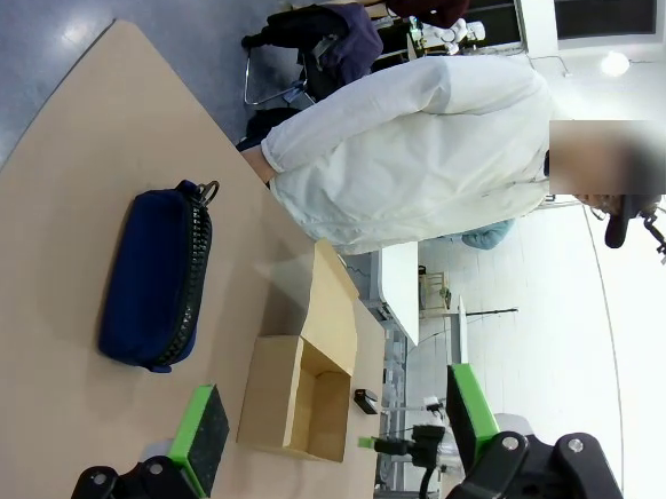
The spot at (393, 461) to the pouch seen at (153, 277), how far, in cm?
360.9
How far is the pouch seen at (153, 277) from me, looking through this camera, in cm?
43.2
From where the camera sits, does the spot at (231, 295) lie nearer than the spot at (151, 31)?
Yes
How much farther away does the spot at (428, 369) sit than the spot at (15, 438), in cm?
364.2
